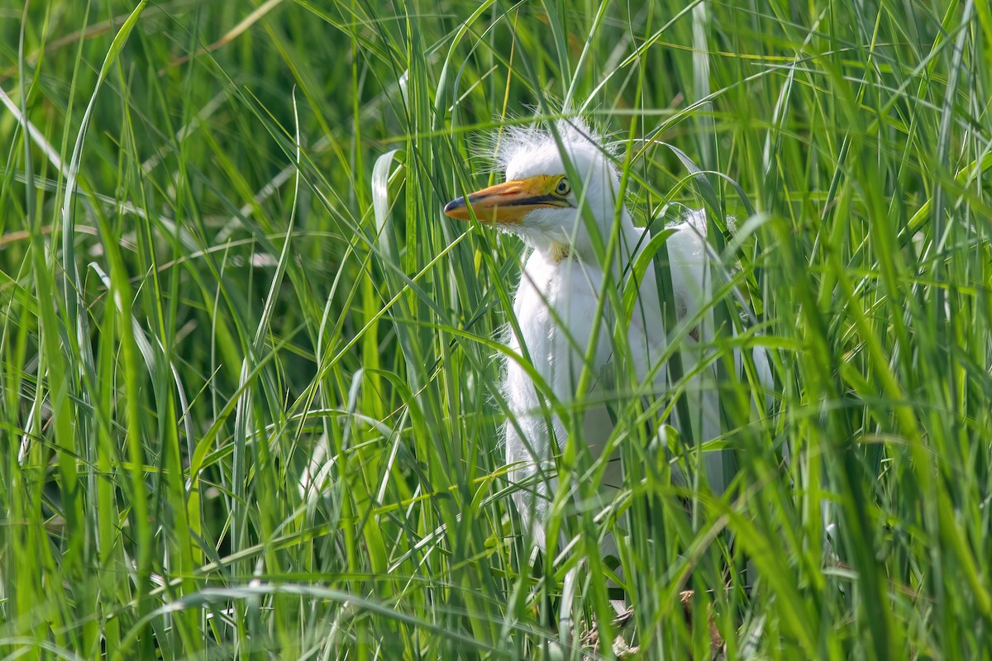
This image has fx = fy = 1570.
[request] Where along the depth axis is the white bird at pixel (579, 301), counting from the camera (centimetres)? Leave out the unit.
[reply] 98.8
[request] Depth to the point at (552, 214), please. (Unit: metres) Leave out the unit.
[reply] 0.987
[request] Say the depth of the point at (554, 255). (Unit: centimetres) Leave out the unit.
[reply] 103.1
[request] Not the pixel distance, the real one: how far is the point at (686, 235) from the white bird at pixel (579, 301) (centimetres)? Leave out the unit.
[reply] 7.9
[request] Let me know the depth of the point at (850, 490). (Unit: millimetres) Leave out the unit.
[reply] 652
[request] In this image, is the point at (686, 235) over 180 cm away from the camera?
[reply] no
